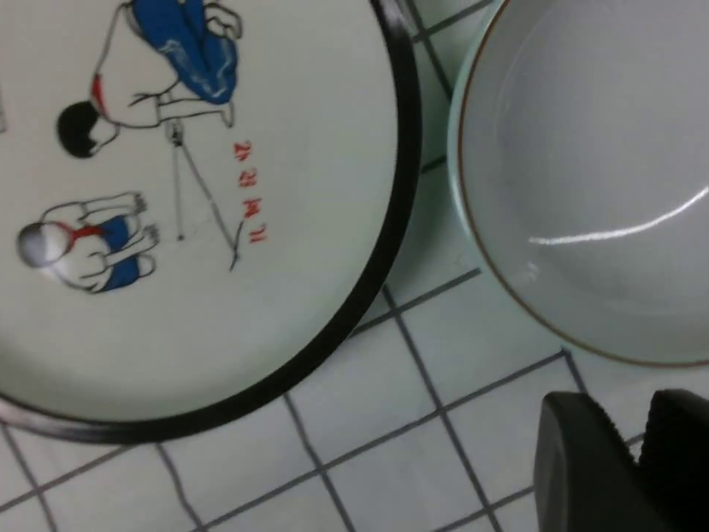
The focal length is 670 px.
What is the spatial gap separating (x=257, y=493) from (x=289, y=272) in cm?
8.3

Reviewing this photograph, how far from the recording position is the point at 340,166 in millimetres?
221

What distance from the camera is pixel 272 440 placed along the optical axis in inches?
9.41

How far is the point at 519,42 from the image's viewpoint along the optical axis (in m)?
0.224

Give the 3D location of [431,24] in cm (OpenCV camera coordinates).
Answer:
(2.6, -8.1, 22.5)

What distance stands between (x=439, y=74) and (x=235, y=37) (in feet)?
0.224

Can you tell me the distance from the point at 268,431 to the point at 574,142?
5.76 inches

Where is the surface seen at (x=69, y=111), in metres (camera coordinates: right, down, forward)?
(-0.094, -0.051, 0.223)

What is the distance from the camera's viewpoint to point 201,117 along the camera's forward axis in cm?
22.3

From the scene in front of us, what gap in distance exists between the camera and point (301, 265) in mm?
224

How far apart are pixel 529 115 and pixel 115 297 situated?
6.02 inches

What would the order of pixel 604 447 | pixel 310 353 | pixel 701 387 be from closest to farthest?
pixel 604 447, pixel 310 353, pixel 701 387

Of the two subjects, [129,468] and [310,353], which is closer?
[310,353]

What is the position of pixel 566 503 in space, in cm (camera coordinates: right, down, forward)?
(3.2, 3.5, 9.9)

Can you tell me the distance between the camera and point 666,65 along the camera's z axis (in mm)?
223

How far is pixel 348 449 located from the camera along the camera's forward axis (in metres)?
0.239

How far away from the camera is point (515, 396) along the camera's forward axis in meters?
0.235

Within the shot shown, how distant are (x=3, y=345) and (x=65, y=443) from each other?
42 millimetres

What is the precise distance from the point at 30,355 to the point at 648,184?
0.216m

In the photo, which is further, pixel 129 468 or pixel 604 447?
pixel 129 468

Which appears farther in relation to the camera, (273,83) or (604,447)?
(273,83)

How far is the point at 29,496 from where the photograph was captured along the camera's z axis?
0.793 feet

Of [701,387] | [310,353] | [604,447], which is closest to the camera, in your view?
[604,447]
